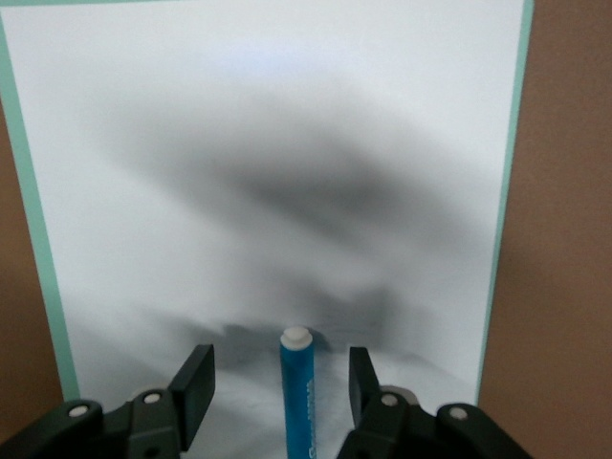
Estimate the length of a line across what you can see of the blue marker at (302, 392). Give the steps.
Actual size ≈ 1.5 cm
Opposite edges: (283, 393), (314, 392)
Size in pixels = √((314 - 283)² + (393 - 392)²) = 31 px
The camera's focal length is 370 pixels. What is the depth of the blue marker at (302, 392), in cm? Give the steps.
Distance from the camera = focal length × actual size / size in pixels = 370 × 1.5 / 31 = 17.9 cm
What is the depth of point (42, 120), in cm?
16.4
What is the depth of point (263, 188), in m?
0.166
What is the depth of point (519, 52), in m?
0.146
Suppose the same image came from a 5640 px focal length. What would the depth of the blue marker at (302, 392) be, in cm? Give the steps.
Distance from the camera = focal length × actual size / size in pixels = 5640 × 1.5 / 31 = 272.9 cm
